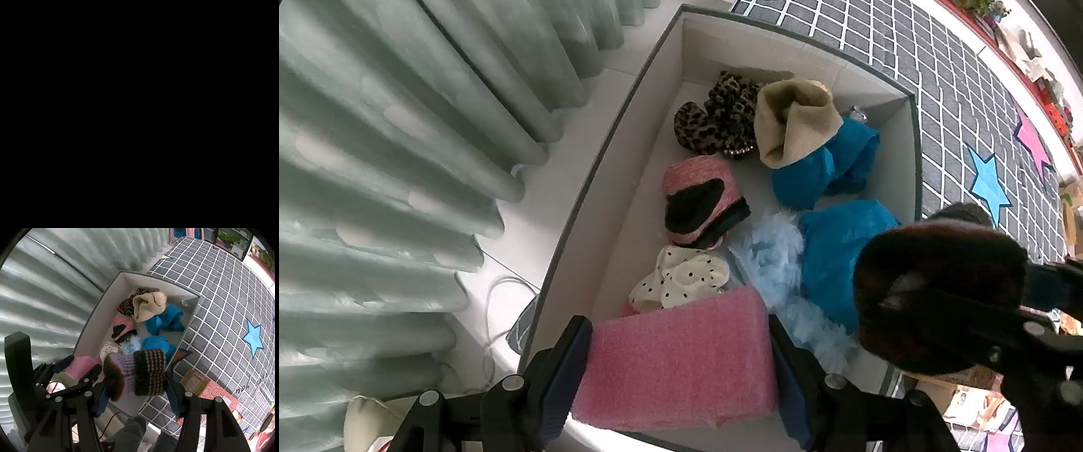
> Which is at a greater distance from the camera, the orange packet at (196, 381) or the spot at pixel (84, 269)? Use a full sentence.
In this photo, of the orange packet at (196, 381) and the spot at pixel (84, 269), the more distant one is the spot at pixel (84, 269).
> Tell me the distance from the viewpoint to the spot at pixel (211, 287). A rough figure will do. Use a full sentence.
From where the picture was taken, the spot at pixel (211, 287) is about 0.24 m away.
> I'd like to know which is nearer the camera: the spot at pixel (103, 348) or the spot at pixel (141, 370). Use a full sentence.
The spot at pixel (103, 348) and the spot at pixel (141, 370) differ in depth, and the closer of them is the spot at pixel (141, 370).
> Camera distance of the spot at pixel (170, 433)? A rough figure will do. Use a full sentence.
From the lens, the spot at pixel (170, 433) is about 0.22 m away.
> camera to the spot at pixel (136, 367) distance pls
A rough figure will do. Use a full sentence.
The camera is separated from the spot at pixel (136, 367) by 0.10 m.
